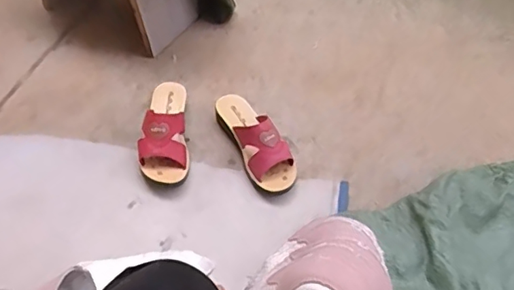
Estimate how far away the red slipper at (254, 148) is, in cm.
97.9
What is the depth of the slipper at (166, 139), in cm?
98.2
